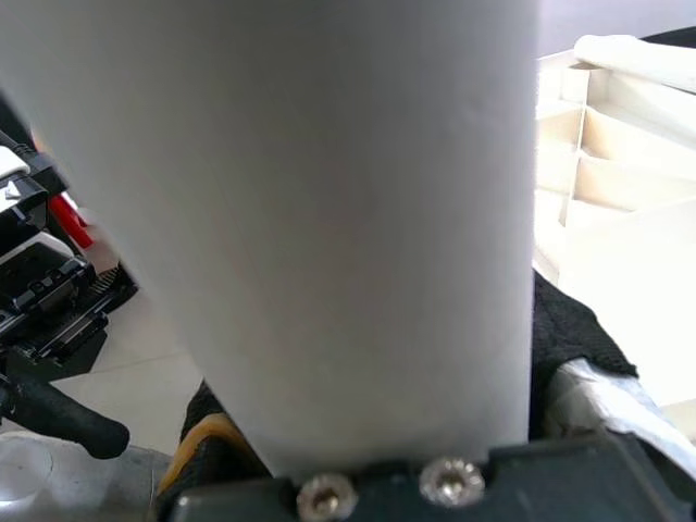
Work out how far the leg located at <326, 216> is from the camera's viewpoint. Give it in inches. Approx. 1.9 in
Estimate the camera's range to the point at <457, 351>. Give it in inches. Approx. 2.4 in
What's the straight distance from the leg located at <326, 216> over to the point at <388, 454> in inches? Approx. 1.6 in
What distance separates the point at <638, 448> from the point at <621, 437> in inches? Approx. 0.1 in
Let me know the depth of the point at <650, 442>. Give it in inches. Approx. 2.5 in
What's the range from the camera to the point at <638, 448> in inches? Approx. 2.4 in
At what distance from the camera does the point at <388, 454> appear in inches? Approx. 2.7 in
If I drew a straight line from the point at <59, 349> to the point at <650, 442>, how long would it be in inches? Approx. 8.7 in
